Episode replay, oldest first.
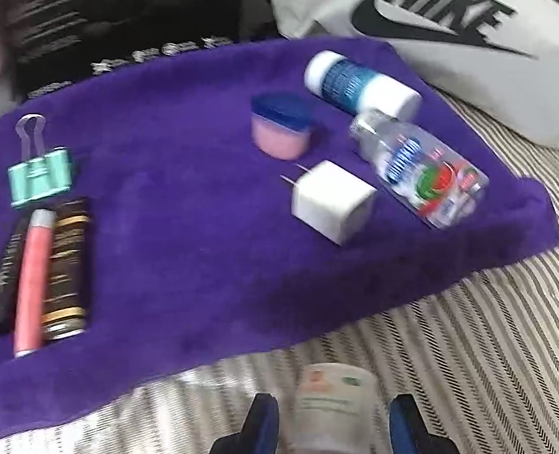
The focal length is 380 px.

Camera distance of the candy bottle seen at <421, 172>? 7.3 inches
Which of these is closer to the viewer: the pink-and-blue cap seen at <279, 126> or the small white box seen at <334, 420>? the small white box
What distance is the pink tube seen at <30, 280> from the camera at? 6.0 inches
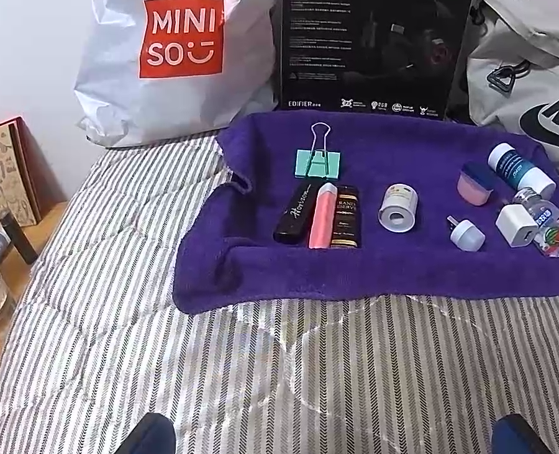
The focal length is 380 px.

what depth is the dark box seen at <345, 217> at 12.2 inches
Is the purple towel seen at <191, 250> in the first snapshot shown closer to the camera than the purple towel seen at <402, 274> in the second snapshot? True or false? true
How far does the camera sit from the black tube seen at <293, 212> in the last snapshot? 12.4 inches
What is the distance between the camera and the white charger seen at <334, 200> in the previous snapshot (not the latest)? 6.7 inches
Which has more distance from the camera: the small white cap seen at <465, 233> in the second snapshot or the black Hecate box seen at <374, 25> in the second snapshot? the black Hecate box
